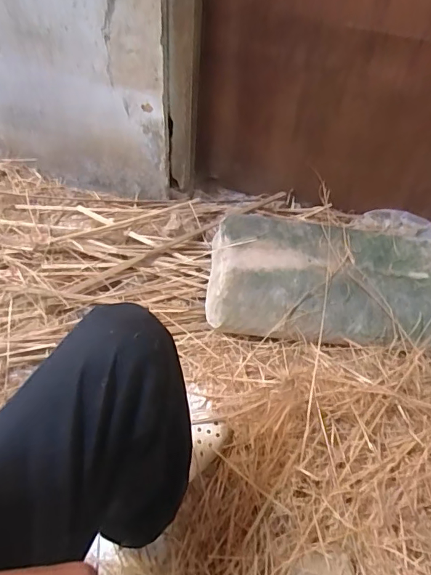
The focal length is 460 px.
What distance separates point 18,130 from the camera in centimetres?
125.2

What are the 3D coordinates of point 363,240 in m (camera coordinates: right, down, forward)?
(0.379, -0.122, 1.164)

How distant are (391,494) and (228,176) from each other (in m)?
0.91

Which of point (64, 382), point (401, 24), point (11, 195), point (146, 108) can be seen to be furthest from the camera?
point (11, 195)

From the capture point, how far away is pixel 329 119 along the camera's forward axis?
1134 millimetres

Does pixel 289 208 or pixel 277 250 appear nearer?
pixel 277 250

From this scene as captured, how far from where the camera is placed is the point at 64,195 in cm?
129.6

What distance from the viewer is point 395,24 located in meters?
0.94

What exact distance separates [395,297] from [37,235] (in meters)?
0.86

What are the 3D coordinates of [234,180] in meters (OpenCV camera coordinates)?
(0.057, -0.312, 1.337)

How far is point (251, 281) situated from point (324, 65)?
52.4 cm

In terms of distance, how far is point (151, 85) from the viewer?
104.7 centimetres

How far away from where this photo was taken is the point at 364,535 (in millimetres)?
747

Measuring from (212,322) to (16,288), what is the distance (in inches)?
17.85

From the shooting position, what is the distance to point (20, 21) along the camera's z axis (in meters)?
1.03

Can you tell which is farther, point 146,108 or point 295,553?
point 146,108

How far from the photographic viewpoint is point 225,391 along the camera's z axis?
0.95 metres

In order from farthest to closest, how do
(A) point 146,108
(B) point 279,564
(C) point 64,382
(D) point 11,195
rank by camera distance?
1. (D) point 11,195
2. (A) point 146,108
3. (B) point 279,564
4. (C) point 64,382

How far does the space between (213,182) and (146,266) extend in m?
0.38

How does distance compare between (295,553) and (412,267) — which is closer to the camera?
(295,553)

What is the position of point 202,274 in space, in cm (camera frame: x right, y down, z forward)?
(-3.2, -3.3, 114.6)

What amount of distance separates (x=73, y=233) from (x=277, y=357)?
601 mm

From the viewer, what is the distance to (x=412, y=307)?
96.1cm
